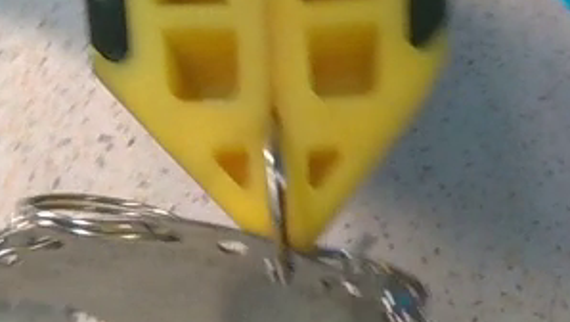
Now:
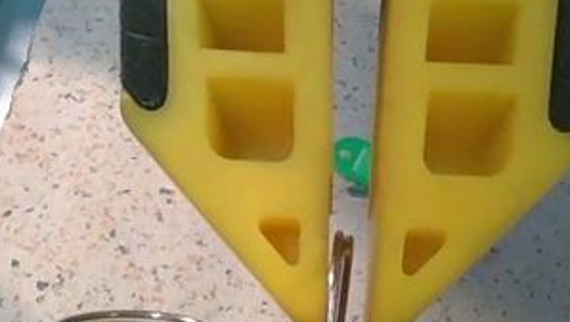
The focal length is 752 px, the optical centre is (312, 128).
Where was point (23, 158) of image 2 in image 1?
out of view
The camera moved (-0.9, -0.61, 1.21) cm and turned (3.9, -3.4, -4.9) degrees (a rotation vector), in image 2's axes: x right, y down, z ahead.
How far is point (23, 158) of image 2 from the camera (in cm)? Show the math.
Same point in image 1: out of view, so can't triangulate
Estimated depth: about 28.6 cm
